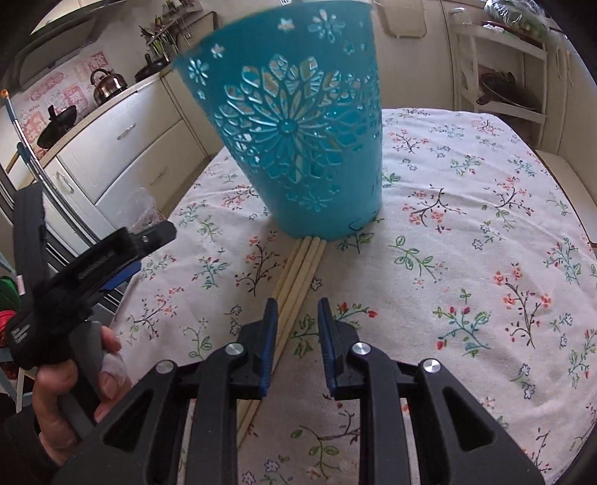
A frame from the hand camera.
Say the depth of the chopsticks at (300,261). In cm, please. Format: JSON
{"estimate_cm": 17.2}
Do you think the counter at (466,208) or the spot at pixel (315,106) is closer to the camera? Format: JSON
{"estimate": "spot at pixel (315,106)"}
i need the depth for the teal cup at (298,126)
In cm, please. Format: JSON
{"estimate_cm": 10.0}
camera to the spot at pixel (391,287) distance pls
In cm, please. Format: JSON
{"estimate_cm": 13.9}
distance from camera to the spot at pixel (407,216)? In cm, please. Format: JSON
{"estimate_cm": 16.9}
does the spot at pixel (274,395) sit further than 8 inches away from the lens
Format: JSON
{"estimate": false}
